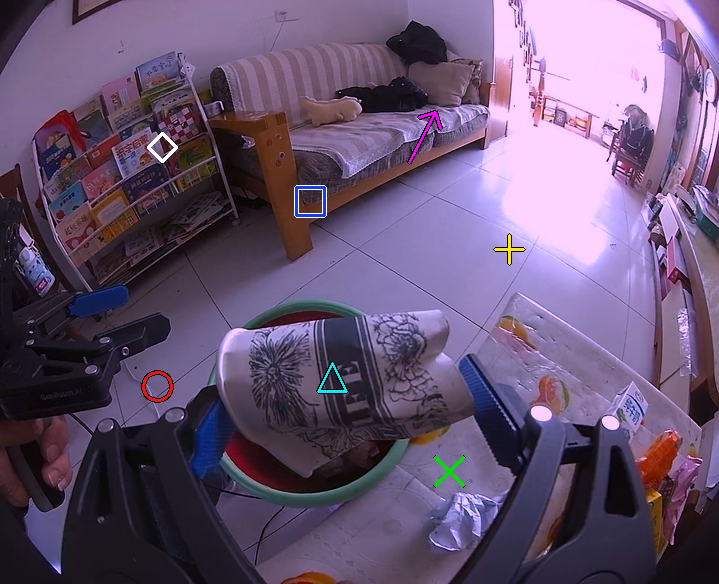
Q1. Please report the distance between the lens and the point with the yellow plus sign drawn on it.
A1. 109.6 centimeters

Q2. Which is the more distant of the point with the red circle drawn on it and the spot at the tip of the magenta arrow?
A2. the spot at the tip of the magenta arrow

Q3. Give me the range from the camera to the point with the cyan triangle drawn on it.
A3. 8.4 centimeters

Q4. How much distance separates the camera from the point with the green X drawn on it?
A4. 22.7 centimeters

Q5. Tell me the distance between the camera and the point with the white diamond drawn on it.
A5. 92.4 centimeters

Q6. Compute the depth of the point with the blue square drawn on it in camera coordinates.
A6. 101.5 centimeters

